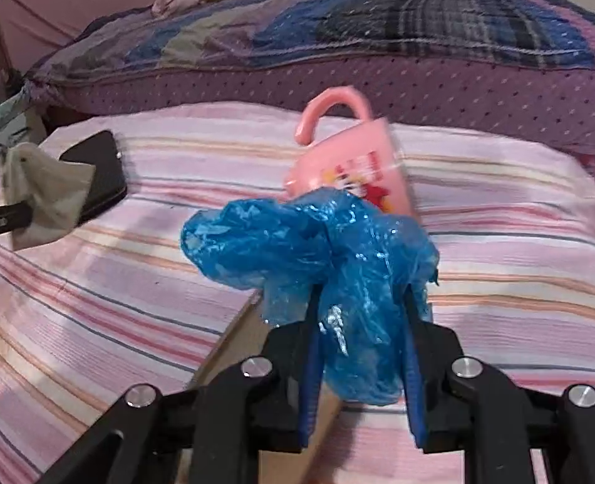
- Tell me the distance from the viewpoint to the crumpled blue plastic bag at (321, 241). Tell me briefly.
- Somewhere near 4.4 inches.
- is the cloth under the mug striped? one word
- Yes
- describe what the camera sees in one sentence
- A gripper holds a crumpled blue plastic bag over a striped cloth, with a tipped pink mug behind it and a black item off to the left.
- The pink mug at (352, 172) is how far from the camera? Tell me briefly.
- Its depth is about 8.2 inches.
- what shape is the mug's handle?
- curved, like a hook
